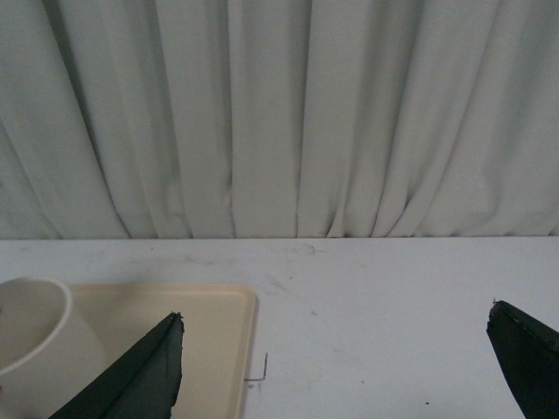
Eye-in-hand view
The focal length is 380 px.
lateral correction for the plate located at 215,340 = left
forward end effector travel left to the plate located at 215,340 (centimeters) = 23.9
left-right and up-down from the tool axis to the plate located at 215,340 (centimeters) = left 9.6, then down 26.0
